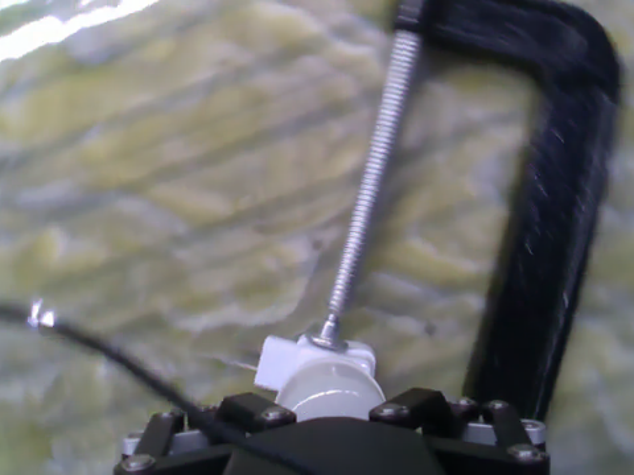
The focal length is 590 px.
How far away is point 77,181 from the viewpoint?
0.36m

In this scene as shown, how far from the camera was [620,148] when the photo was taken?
0.34 meters

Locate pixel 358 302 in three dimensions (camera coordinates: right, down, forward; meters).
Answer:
(0.024, 0.038, 0.348)

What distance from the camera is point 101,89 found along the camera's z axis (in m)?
0.36

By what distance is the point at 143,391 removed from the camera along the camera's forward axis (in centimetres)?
35.9

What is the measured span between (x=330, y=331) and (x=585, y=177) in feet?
0.54

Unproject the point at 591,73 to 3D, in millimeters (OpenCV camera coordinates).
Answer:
(151, -91, 324)

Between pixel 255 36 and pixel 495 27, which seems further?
pixel 255 36

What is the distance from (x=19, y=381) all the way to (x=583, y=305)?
1.092ft

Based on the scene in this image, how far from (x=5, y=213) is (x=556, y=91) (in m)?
0.33

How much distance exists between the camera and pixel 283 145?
351 mm

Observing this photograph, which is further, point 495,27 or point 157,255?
point 157,255

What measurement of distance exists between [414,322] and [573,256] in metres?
0.10

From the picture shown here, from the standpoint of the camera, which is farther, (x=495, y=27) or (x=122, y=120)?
(x=122, y=120)

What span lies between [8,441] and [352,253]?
23.3 cm

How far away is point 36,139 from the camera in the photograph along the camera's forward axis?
0.36 meters

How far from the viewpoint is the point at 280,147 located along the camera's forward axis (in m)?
0.35

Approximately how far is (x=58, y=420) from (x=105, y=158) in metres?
0.16

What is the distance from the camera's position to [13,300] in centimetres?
36.5

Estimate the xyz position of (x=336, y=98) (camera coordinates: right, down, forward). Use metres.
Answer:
(0.011, -0.082, 0.348)

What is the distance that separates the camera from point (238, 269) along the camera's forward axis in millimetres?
354
